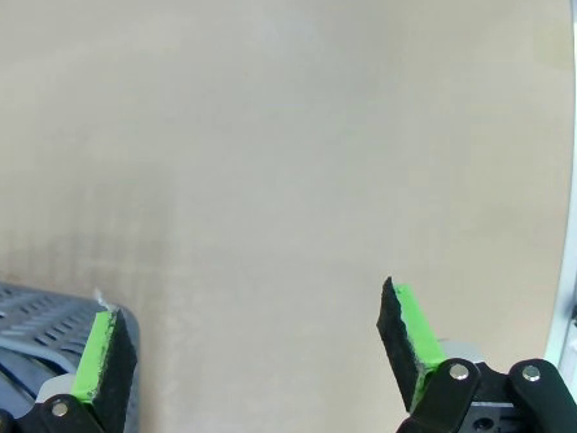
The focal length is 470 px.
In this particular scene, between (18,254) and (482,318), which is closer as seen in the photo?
(18,254)

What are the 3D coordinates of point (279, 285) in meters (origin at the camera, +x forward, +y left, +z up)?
(0.314, 0.006, -0.047)

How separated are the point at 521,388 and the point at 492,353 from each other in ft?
0.88

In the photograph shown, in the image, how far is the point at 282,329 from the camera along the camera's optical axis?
1.036 ft

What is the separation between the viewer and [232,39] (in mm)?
302

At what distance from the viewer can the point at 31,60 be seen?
0.29 m

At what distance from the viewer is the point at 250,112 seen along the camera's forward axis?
1.004 ft

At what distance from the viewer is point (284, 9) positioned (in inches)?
11.92

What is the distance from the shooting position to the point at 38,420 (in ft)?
0.29

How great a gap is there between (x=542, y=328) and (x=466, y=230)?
109 millimetres

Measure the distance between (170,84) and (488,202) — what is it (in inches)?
9.35

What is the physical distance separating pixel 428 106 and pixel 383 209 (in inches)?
3.09

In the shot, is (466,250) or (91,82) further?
(466,250)

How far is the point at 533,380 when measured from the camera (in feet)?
0.30

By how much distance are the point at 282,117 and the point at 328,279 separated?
4.44 inches

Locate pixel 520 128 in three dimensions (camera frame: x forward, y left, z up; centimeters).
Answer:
(31.7, -17.3, 6.3)

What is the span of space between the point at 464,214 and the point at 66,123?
28.7 cm

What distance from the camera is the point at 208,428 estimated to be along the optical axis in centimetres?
31.7

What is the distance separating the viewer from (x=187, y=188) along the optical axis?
12.07 inches

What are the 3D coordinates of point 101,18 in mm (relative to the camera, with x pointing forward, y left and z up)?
(296, 132, 140)
